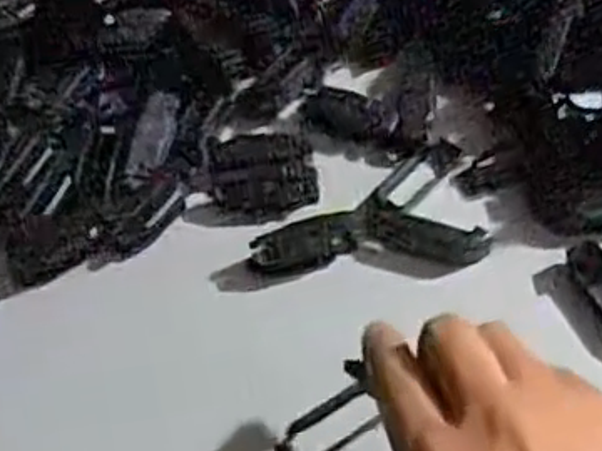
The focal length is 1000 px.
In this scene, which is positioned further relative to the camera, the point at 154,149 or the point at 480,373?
the point at 154,149

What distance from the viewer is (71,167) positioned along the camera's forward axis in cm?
44.6

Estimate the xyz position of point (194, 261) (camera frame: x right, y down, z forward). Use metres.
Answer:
(-0.048, 0.016, 0.448)

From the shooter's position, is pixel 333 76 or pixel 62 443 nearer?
pixel 62 443

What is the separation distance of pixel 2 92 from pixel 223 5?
11.0 cm

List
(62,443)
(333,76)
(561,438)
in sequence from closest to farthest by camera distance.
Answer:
(561,438), (62,443), (333,76)

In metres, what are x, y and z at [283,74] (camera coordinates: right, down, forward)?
(-0.008, -0.072, 0.475)

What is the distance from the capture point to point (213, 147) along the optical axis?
461 mm

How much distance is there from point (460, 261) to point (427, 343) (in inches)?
4.30

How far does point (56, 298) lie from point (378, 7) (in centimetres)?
20.4

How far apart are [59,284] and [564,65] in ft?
0.81

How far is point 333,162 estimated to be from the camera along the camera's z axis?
0.47 metres

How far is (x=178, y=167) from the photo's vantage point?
17.87 inches

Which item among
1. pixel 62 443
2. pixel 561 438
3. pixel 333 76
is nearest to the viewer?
pixel 561 438

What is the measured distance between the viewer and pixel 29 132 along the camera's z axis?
1.487ft

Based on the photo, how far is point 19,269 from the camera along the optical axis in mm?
429

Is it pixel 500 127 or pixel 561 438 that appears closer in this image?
pixel 561 438

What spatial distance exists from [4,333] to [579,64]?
282 millimetres

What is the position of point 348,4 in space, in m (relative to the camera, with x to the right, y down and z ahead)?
(0.023, -0.106, 0.483)

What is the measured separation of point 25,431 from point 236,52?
0.20 m

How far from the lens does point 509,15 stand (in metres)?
0.47

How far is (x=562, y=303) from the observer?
42.9cm

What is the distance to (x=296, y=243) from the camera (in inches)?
17.10
